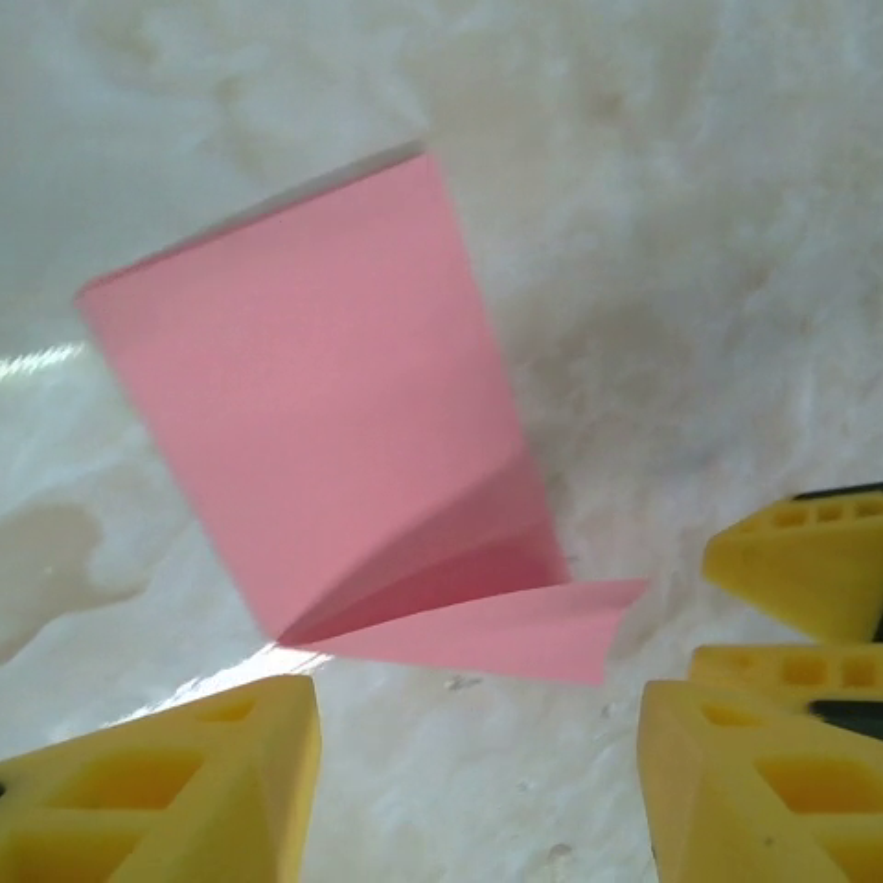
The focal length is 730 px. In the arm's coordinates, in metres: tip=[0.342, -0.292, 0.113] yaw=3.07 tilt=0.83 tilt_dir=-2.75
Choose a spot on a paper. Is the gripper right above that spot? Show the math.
Paper: at (304, 357)
Where the gripper would land: (183, 562)
Offset right in the picture ≈ 0.031 m
Offset up in the picture ≈ 0.045 m
Picture right, in the arm's axes = (cos(yaw), sin(yaw)) = (cos(3.07), sin(3.07)) = (-0.997, 0.072)
Picture up, in the arm's axes = (-sin(yaw), cos(yaw)) = (-0.072, -0.997)
Move = offset right × picture right + offset up × picture up = 0.031 × (-0.997, 0.072) + 0.045 × (-0.072, -0.997) = (-0.034, -0.043) m
New position = tip + move = (0.342, -0.292) + (-0.034, -0.043) = (0.308, -0.335) m
Distance to move = √((-0.034)² + (-0.043)²) = 0.055 m
Lined up (within 0.02 m)? 0.055 ≥ 0.02, so no
